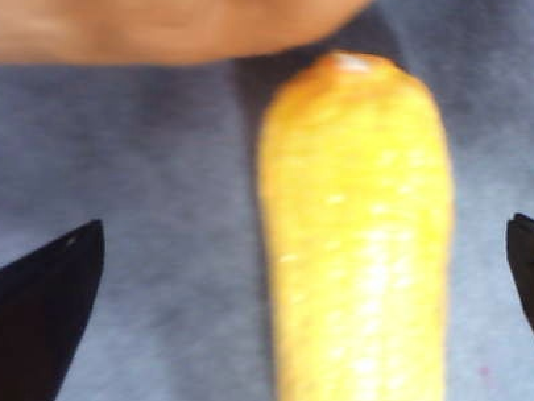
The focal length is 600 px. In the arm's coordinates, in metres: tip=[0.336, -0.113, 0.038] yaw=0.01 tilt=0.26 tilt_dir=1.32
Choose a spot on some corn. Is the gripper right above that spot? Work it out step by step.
Corn: pixel (357, 248)
Where the gripper would land: (307, 236)
Error right in the picture ≈ 0.009 m
Error up in the picture ≈ 0.002 m
Picture right, in the arm's axes = (cos(yaw), sin(yaw)) = (cos(0.01), sin(0.01)) = (1.000, 0.010)
Picture up, in the arm's axes = (-sin(yaw), cos(yaw)) = (-0.010, 1.000)
Move = error right × picture right + error up × picture up = 0.009 × (1.000, 0.010) + 0.002 × (-0.010, 1.000) = (0.009, 0.002) m
Goal = tip + move = (0.336, -0.113) + (0.009, 0.002) = (0.345, -0.111) m
Distance to move = √(0.009² + 0.002²) = 0.009 m
Lined up (within 0.02 m)? 0.009 < 0.02, so yes
